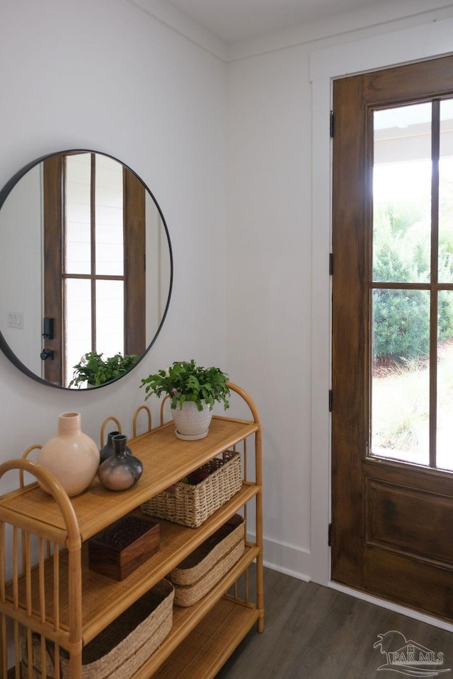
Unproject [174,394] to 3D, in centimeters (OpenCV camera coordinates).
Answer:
(-18, 19, 177)

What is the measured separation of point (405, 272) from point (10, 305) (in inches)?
57.3

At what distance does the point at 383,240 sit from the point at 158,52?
1156mm

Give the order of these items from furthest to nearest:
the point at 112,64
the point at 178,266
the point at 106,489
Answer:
1. the point at 178,266
2. the point at 112,64
3. the point at 106,489

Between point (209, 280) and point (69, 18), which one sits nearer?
point (69, 18)

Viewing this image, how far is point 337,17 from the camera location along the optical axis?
2.11 m

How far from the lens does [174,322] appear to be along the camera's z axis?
7.25 ft

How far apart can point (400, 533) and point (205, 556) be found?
89cm

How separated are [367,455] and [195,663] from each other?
1.03m

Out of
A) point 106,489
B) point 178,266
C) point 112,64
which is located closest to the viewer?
point 106,489

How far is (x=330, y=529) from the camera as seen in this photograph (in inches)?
91.4

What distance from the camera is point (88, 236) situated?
5.56ft

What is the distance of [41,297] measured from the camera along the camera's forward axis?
1543 mm

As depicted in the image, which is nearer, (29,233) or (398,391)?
(29,233)

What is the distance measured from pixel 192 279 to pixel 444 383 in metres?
1.13

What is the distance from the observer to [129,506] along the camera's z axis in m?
1.33

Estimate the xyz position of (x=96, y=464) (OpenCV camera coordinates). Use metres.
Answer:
(-0.35, 0.34, 1.41)

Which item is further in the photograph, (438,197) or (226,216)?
(226,216)

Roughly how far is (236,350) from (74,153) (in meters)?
1.24

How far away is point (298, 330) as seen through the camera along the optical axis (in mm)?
2342

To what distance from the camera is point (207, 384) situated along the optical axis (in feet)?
5.72

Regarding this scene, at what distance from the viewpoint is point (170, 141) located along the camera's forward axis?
2.12 metres

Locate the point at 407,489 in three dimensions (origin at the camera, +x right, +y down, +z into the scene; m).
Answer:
(0.74, 0.61, 2.12)
